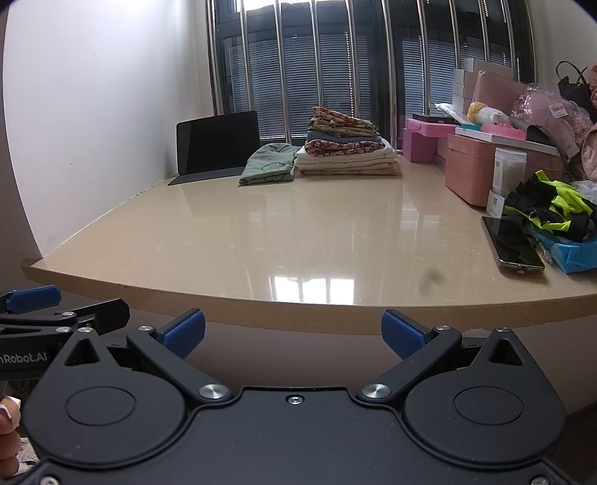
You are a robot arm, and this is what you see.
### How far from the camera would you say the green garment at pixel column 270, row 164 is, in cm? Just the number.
73.7

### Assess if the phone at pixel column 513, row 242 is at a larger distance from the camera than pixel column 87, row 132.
no

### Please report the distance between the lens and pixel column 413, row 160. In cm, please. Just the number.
82.0

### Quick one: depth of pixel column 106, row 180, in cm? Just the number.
62.2

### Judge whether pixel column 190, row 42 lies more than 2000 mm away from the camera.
no

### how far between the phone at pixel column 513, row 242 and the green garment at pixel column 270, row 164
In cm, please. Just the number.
60.9

